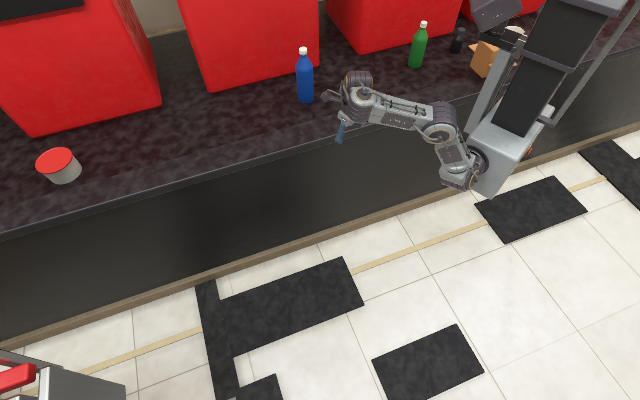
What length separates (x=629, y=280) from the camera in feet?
7.183

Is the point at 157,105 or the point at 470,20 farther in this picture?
the point at 470,20

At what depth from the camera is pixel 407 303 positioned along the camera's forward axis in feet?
7.005

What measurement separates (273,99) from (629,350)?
238.7 cm

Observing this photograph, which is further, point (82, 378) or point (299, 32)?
point (299, 32)

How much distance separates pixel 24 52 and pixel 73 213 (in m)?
0.656

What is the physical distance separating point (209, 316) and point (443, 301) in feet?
4.608

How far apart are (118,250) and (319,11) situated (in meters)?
1.847

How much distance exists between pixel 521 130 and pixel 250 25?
1233 millimetres

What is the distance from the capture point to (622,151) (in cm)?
274.5

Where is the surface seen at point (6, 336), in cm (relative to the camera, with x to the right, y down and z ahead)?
(-171.8, 74.8, 193.6)

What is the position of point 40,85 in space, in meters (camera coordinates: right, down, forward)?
(-1.183, -0.485, 1.496)

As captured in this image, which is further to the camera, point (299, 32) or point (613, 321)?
point (613, 321)

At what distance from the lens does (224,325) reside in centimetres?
206.1

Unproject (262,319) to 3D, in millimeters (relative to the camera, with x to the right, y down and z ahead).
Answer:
(-339, 704, 2080)

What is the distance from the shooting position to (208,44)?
161.9 cm

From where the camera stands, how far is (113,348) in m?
2.022

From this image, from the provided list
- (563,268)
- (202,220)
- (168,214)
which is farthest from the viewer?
(563,268)

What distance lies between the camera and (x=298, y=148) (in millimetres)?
1572

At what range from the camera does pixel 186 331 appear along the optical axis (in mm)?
2055

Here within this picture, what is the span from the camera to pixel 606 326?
2039mm

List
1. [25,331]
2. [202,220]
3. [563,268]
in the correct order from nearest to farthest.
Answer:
[202,220]
[25,331]
[563,268]

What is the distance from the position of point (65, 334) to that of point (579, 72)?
3287mm
